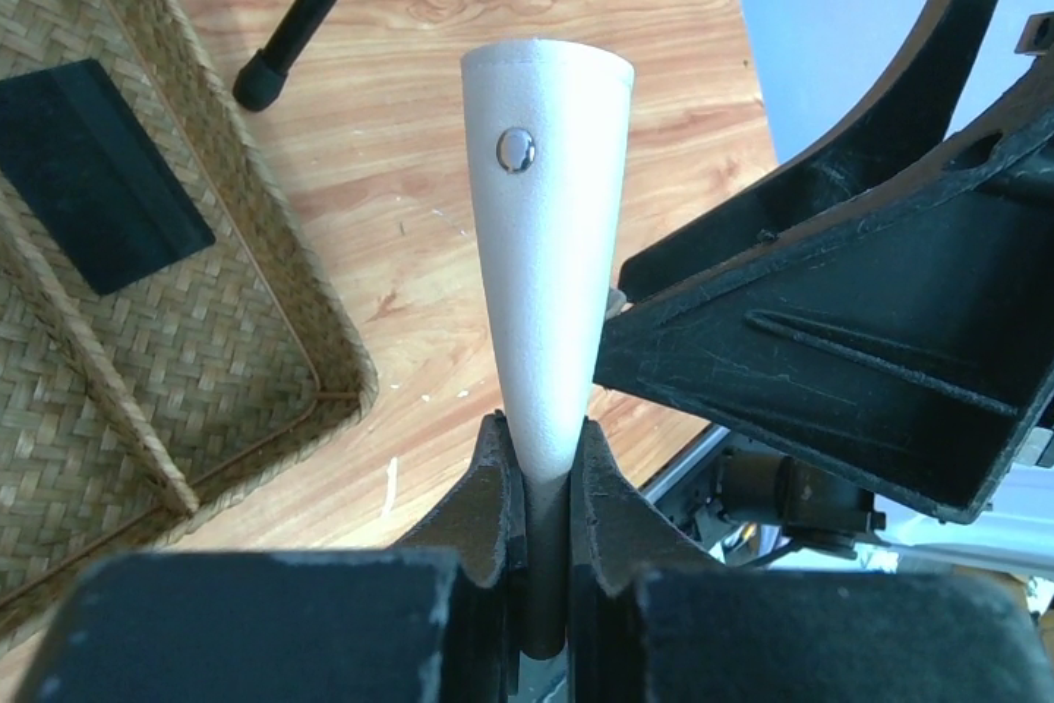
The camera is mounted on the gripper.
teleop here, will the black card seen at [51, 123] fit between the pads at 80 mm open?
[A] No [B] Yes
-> B
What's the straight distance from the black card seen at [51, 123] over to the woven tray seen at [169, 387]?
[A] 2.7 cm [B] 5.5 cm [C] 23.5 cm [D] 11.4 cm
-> D
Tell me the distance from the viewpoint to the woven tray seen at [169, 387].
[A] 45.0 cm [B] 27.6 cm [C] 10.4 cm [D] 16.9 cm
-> B
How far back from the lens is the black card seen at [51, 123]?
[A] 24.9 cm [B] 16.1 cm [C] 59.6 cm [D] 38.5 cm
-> A
